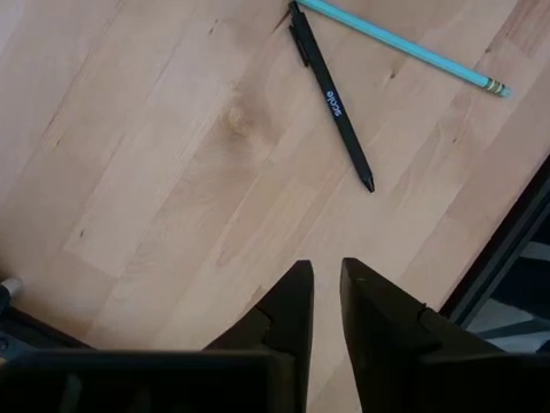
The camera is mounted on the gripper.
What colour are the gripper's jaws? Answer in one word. Black
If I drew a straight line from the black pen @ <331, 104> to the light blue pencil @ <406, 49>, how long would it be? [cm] ~6.8 centimeters
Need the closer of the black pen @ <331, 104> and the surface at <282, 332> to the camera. the surface at <282, 332>
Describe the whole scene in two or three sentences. A black pen with white lettering and a light blue pencil with an eraser lie near the top of a pale wooden surface. The dark jaws of a gripper reach in from the bottom of the view. Dark objects are partly visible at the right edge and in the lower left corner.
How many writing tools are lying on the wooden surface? Two
